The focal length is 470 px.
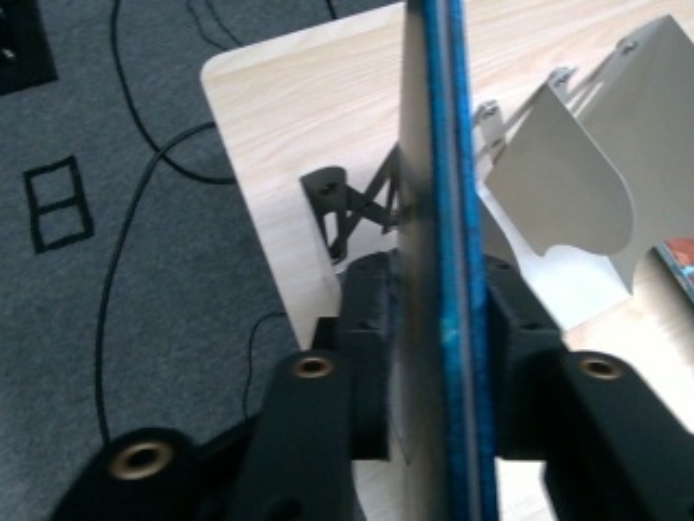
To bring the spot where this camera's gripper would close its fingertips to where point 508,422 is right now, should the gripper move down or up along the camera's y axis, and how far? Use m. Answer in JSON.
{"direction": "down", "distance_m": 0.019}

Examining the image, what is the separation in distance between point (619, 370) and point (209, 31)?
4.450ft

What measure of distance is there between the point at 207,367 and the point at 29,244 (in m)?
0.478

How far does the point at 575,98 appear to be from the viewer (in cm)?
30.2

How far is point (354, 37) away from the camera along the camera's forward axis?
1.468ft

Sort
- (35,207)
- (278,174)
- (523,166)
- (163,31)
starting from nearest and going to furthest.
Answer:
(523,166)
(278,174)
(35,207)
(163,31)

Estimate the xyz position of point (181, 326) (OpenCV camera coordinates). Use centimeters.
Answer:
(-34.4, 13.8, 101.4)

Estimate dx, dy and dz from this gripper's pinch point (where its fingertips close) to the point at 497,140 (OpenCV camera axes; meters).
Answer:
(0.081, -0.087, 0.191)

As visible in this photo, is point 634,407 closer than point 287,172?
Yes

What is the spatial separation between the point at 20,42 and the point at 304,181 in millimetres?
1335

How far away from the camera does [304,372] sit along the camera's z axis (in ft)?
0.239

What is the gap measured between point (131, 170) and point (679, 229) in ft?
3.609

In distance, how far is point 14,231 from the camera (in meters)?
1.077

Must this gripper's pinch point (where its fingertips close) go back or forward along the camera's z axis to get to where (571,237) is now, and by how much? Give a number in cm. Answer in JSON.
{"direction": "forward", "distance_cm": 19.5}

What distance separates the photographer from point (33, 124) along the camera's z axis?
3.772 feet

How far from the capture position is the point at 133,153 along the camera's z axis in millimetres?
1126

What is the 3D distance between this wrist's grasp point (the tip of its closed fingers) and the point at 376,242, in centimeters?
27.0

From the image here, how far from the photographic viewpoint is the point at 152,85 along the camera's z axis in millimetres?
1177

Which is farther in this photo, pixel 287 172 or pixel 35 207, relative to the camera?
pixel 35 207

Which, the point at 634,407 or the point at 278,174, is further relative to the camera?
the point at 278,174

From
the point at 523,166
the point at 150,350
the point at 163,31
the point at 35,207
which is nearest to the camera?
the point at 523,166

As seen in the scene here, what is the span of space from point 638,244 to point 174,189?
3.229 ft

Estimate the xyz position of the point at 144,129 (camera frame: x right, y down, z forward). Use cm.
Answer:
(-47.2, -30.8, 114.4)

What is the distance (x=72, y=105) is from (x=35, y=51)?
0.174m

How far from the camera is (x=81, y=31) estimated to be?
122.4 cm

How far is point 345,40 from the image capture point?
1.466 ft

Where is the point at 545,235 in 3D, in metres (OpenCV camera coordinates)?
(0.148, -0.019, 0.338)
